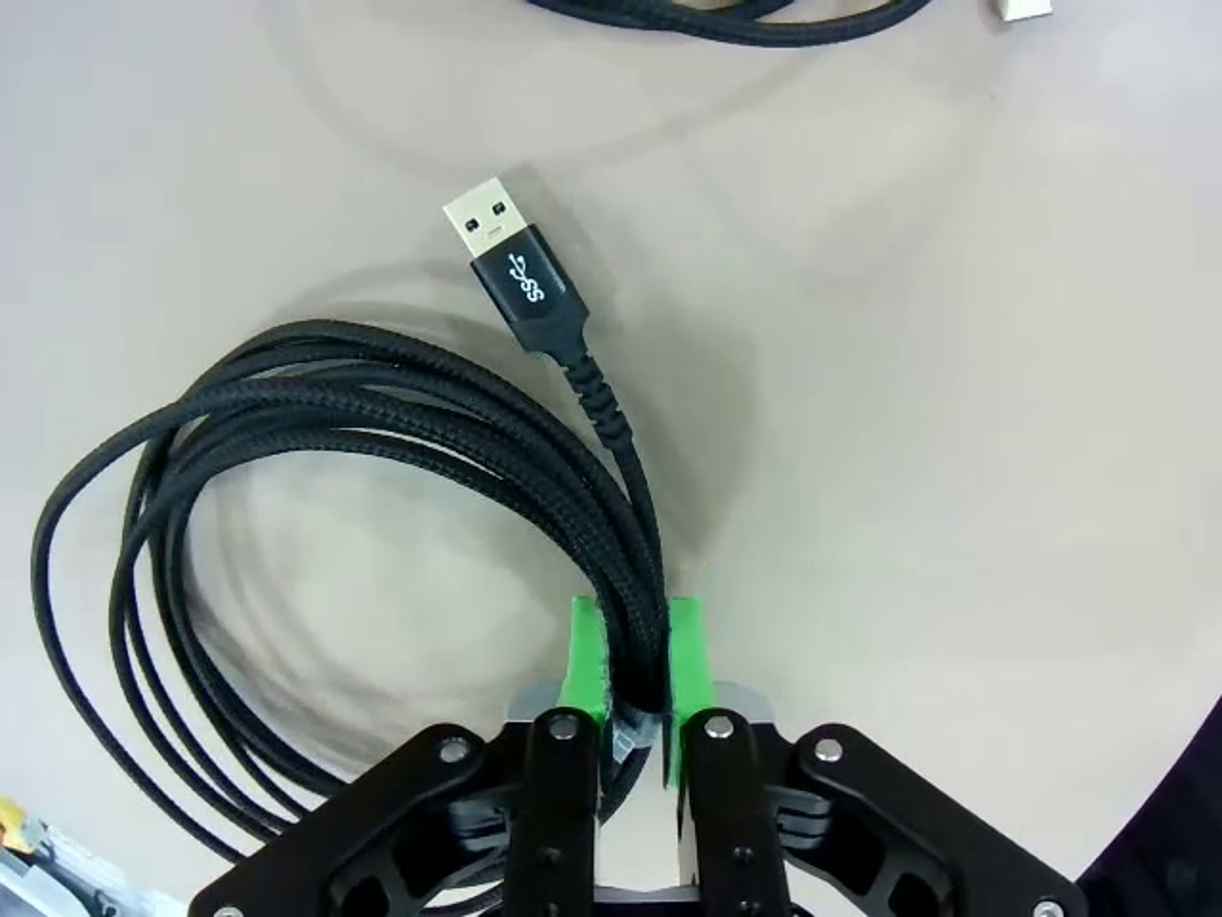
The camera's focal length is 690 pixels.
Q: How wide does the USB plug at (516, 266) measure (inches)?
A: 0.5 in.
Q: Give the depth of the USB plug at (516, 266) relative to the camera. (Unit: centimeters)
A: 12.2 cm.
